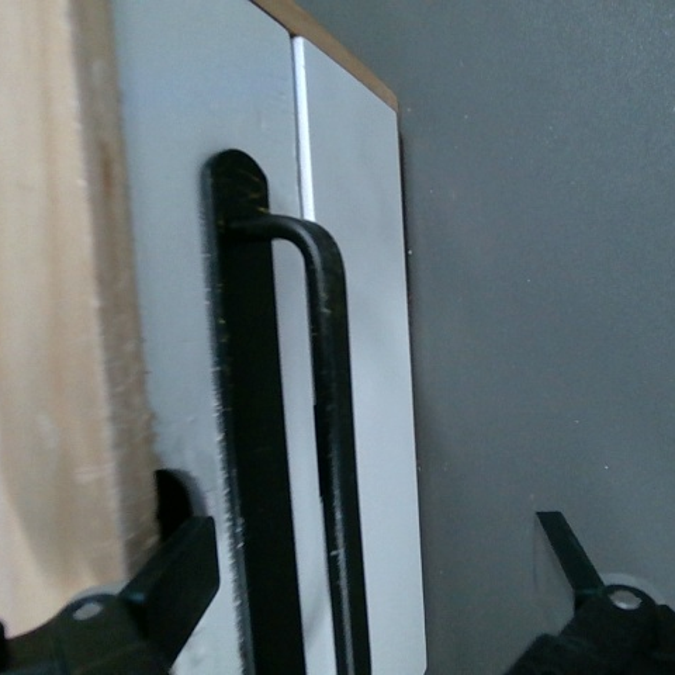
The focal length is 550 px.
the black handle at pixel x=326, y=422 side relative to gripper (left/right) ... Left
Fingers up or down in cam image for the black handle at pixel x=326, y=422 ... Up
